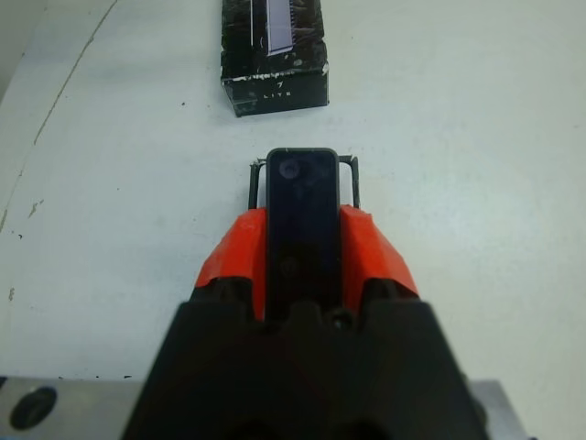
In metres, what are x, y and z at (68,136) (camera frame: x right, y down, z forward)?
(-0.148, -0.064, 0.171)

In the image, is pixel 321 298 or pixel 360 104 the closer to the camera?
pixel 321 298

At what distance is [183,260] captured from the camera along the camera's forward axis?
142 millimetres

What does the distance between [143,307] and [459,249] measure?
15.7cm

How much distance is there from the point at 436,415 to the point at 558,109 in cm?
18.0

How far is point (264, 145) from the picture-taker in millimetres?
154

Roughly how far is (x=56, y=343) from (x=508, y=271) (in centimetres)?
22.4

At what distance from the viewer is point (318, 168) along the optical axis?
0.11m

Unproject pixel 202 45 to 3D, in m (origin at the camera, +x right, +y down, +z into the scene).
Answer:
(-0.065, -0.126, 0.178)

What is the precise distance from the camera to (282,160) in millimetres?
114

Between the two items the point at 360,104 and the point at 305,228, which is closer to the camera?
the point at 305,228

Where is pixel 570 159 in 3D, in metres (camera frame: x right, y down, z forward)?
(0.136, -0.039, 0.135)

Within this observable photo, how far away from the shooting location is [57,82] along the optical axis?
18.4cm

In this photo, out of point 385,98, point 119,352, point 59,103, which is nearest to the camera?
point 119,352

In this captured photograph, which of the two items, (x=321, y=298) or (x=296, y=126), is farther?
(x=296, y=126)

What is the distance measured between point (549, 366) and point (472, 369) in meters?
0.03

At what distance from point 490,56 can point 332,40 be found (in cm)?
9.2

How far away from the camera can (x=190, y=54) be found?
6.96 inches

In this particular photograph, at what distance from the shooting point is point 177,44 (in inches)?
7.11

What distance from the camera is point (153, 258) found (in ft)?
0.47

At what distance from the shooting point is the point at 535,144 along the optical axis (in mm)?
138

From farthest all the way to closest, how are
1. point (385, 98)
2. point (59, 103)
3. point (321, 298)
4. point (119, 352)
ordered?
point (59, 103), point (385, 98), point (119, 352), point (321, 298)

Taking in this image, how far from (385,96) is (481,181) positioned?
2.74 inches
